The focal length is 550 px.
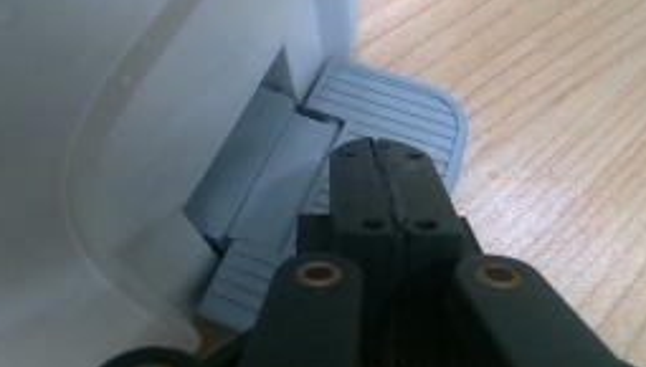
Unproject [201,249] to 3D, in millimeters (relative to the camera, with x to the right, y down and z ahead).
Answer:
(-22, 12, 102)

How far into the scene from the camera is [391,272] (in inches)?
3.03

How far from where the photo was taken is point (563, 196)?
0.128m

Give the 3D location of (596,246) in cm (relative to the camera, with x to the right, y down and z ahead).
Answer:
(6.0, 1.4, 12.2)

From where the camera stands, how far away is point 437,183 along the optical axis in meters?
0.089

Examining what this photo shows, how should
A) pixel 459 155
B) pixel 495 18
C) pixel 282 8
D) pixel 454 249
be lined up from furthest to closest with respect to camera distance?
pixel 495 18
pixel 459 155
pixel 282 8
pixel 454 249

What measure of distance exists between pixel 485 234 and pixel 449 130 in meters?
0.025

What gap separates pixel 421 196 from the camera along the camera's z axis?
3.34 inches

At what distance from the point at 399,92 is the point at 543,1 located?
5.8cm

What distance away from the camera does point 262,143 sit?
124mm

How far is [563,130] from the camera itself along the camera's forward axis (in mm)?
135

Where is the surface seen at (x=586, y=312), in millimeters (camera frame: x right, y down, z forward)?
(55, 27, 116)

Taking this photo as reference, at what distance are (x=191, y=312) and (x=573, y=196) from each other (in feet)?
0.291

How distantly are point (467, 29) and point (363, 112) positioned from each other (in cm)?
4.7

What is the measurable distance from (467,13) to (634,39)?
4.4 centimetres

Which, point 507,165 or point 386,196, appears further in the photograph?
point 507,165

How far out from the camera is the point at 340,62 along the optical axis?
0.443 feet

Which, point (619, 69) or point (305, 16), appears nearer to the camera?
point (305, 16)

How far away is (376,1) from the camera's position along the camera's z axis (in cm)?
16.1

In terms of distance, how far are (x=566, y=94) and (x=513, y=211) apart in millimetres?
36

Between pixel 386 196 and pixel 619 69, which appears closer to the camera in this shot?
pixel 386 196

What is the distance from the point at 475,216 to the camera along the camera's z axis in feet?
0.420

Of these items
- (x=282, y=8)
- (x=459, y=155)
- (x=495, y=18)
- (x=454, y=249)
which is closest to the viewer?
(x=454, y=249)
